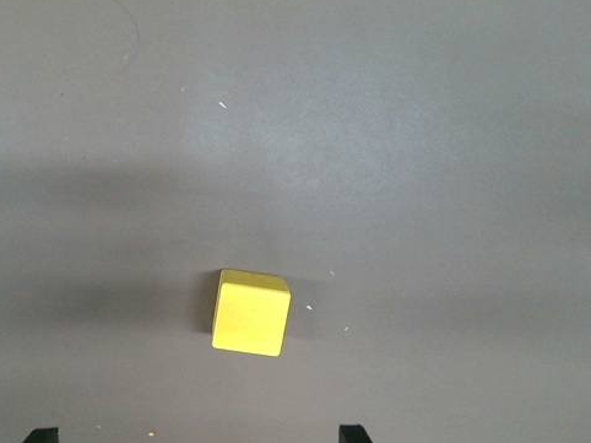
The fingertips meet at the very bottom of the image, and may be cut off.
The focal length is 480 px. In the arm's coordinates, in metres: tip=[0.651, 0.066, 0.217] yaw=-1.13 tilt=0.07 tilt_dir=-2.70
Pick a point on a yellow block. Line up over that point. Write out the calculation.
Yellow block: at (251, 314)
Going straight down, the gripper lands at: (214, 285)
Error right in the image: about 0.027 m
Error up in the image: about -0.009 m
Image right, in the arm's axes = (cos(yaw), sin(yaw)) = (cos(-1.13), sin(-1.13)) = (0.427, -0.904)
Image up, in the arm's axes = (-sin(yaw), cos(yaw)) = (0.904, 0.427)
Move = error right * image right + error up * image up = 0.027 * (0.427, -0.904) + (-0.009) * (0.904, 0.427) = (0.003, -0.028) m
Goal = tip + move = (0.651, 0.066) + (0.003, -0.028) = (0.654, 0.038) m
Distance to move = sqrt(0.003^2 + (-0.028)^2) = 0.028 m
Lined up to begin with (within 0.02 m)? 0.028 >= 0.02, so no
